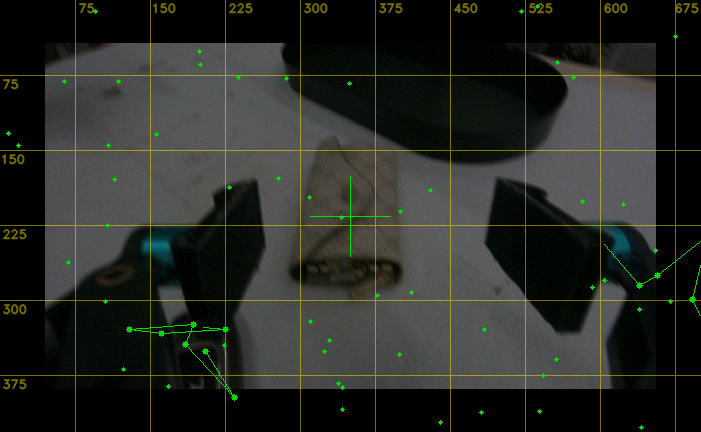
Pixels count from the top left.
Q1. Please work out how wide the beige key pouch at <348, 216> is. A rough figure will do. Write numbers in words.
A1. six centimetres

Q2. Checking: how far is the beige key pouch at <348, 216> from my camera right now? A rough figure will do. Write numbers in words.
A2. seventeen centimetres

